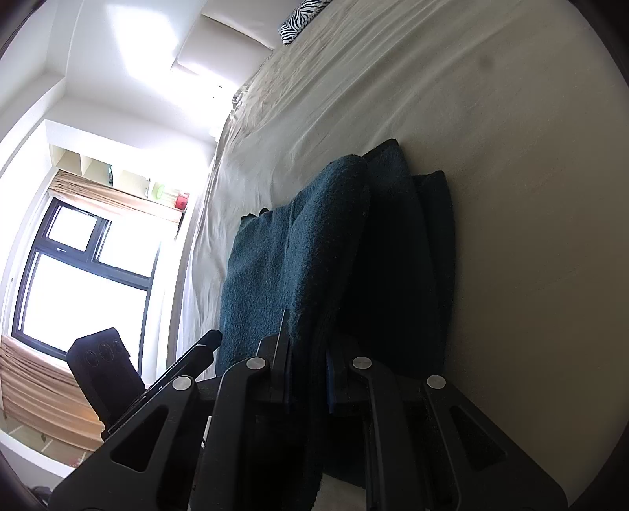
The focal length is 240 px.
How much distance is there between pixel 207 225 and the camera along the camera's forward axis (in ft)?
2.455

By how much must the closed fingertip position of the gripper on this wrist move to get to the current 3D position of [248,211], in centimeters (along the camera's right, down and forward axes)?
(-11.8, -11.7, 32.7)

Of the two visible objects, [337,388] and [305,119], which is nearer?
[337,388]

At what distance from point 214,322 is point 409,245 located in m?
0.412

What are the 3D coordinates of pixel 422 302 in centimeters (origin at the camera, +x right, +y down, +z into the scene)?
(6.8, 3.0, 13.5)

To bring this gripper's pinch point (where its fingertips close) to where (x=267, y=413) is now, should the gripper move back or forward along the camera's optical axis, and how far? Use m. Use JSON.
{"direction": "back", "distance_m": 0.064}

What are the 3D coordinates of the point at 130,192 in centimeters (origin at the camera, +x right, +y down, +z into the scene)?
(-201.9, -69.0, 215.9)

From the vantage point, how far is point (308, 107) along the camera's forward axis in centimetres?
39.0

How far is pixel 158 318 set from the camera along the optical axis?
214.2cm

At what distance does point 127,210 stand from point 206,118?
1.328m

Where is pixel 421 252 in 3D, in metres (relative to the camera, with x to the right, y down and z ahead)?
(0.072, -0.001, 0.145)

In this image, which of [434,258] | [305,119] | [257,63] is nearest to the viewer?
[434,258]

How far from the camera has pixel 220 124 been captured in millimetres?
1957

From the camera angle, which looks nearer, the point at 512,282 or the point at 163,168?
the point at 512,282

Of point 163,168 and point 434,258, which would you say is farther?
point 163,168

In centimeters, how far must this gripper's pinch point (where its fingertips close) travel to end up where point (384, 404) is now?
7.5

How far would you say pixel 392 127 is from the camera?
0.208 meters

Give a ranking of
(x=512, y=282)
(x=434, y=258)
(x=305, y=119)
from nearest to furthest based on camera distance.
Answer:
(x=512, y=282)
(x=434, y=258)
(x=305, y=119)

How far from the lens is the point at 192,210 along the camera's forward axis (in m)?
1.841

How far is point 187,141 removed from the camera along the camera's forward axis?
2.034 m

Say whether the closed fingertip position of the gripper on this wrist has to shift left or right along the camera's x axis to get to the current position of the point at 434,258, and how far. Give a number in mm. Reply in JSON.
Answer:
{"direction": "right", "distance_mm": 80}

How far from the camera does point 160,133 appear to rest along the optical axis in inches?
72.22

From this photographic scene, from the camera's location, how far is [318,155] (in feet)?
0.998

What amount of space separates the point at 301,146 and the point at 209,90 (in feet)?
6.325

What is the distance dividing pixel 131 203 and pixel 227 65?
1806 millimetres

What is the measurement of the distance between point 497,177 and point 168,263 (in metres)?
2.830

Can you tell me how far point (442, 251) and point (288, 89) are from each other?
0.623 m
